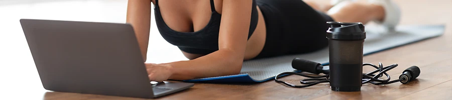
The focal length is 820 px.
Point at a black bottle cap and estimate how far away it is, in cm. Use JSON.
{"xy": [345, 31], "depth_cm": 212.1}
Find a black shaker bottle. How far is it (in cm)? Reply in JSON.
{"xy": [345, 55], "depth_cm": 215.0}
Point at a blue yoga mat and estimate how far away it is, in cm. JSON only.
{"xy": [322, 55], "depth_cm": 307.3}
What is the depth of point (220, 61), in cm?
237.2
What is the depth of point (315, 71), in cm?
253.5
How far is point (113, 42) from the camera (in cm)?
205.4
